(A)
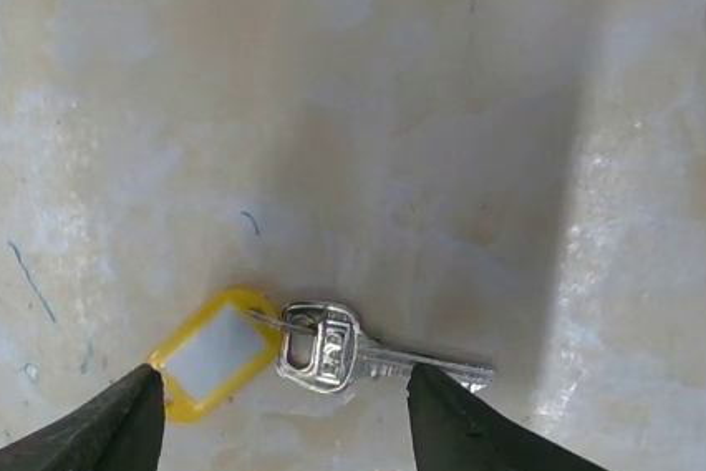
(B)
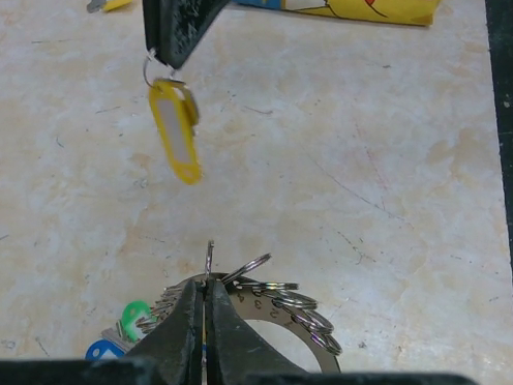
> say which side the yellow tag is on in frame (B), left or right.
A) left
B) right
A)
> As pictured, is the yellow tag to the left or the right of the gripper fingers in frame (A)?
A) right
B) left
B)
